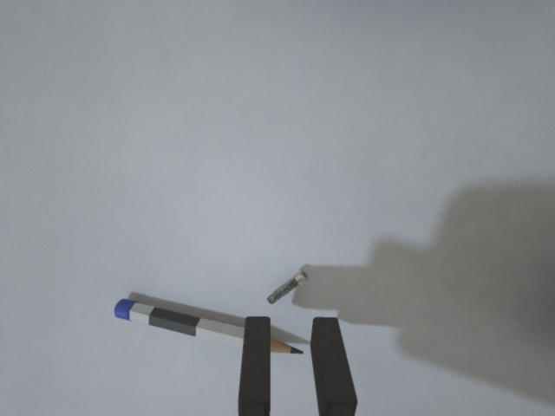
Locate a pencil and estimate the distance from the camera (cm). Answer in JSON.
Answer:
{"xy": [191, 325], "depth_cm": 15.0}

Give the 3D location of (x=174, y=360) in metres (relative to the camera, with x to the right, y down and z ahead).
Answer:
(-0.053, 0.078, 0.167)

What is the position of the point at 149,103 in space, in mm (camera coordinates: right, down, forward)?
(-59, -48, 150)

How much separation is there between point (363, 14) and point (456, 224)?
84 mm

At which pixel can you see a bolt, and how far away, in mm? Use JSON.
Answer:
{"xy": [289, 286], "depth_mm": 137}

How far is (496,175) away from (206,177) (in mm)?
114

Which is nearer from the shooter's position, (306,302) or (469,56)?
(469,56)

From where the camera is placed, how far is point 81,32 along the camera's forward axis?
0.155 metres

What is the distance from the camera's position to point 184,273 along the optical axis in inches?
6.19

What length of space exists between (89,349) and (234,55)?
0.176 metres

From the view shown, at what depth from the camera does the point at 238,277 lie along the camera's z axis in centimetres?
14.9

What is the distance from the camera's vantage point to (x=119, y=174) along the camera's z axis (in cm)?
16.0

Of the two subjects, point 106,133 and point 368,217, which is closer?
point 368,217

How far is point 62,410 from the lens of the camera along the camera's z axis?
198mm

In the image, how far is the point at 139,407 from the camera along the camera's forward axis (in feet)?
0.586

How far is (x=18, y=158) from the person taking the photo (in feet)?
0.585

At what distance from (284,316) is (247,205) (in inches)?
2.06

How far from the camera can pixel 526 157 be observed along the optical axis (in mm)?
110
